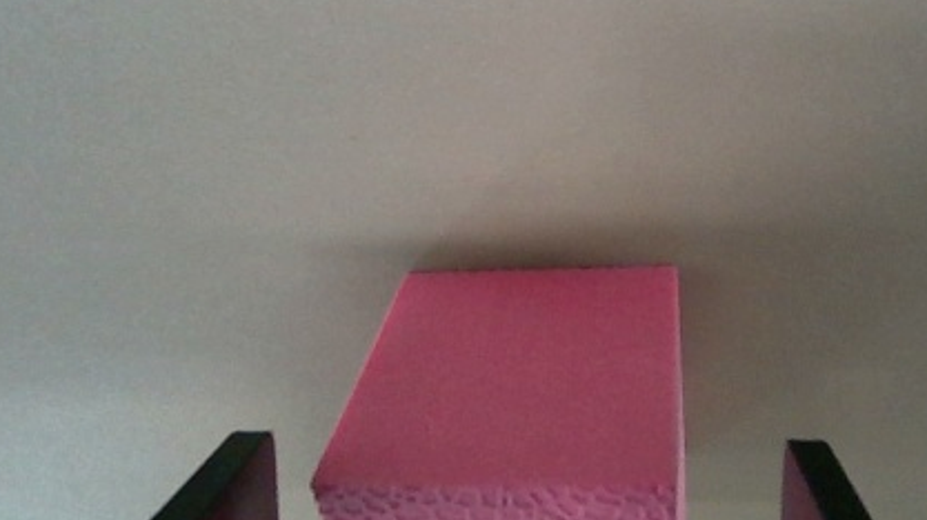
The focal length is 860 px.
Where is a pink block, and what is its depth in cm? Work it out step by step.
Position in the image: (496, 485)
Edge pixels: (314, 481), (681, 472)
Apparent size = √((681 − 314)² + (481 − 472)²) = 367 px
Physical size ≈ 5.7 cm
Depth = focal length × physical size / apparent size = 860 × 5.7 / 367 = 13.4 cm
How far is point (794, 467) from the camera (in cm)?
14.1
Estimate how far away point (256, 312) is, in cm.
19.7
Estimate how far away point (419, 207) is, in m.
0.180
